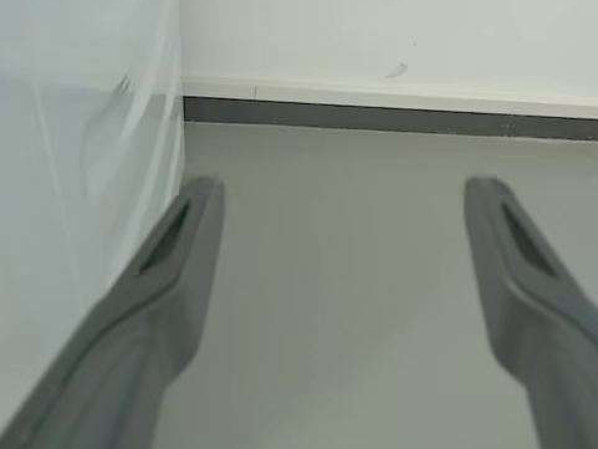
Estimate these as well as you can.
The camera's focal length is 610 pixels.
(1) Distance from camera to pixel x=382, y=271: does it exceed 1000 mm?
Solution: No.
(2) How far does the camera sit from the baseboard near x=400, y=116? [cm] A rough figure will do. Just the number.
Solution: 94
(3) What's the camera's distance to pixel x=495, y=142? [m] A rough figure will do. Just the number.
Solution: 0.96
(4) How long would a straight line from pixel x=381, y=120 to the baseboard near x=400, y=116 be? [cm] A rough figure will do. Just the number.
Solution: 3
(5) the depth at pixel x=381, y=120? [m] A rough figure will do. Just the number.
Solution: 0.95
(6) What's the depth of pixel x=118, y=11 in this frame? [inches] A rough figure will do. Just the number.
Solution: 18
